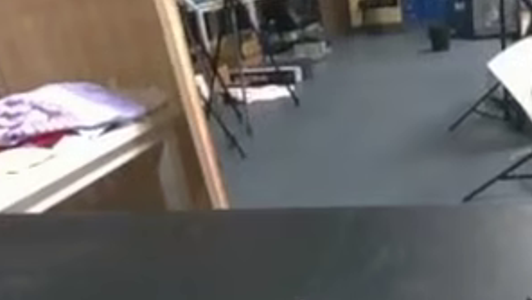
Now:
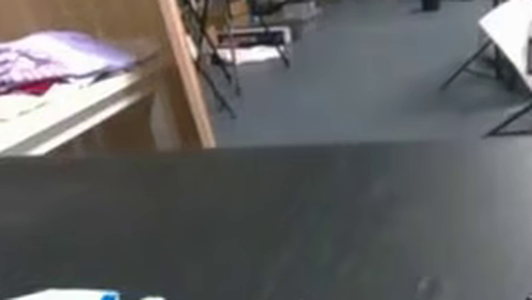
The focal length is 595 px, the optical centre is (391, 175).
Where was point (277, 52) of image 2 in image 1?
[288, 92]
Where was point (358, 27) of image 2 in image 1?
[368, 67]
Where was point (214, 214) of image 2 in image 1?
[215, 284]
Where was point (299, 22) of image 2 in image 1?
[310, 61]
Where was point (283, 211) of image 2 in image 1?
[284, 282]
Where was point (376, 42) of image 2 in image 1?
[386, 81]
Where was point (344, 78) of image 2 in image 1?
[353, 117]
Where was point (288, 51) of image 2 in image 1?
[298, 90]
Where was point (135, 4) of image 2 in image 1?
[148, 53]
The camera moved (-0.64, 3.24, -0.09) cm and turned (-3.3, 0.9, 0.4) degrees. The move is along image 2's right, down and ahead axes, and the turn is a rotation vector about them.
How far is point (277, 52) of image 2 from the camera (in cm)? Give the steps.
Same point in image 1: (288, 92)
Lens distortion: small
With the camera's turn undone = (288, 92) rotated by (3.3, -0.9, -0.4) degrees = (277, 57)
Shift in y = 57 - 52 = 5 px, too small to triangulate
Estimated depth ≈ 443.2 cm
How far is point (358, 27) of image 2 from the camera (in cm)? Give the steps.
Same point in image 1: (368, 67)
Lens distortion: small
With the camera's turn undone = (368, 67) rotated by (3.3, -0.9, -0.4) degrees = (357, 31)
Shift in y = 31 - 27 = 4 px, too small to triangulate
Estimated depth ≈ 514.9 cm
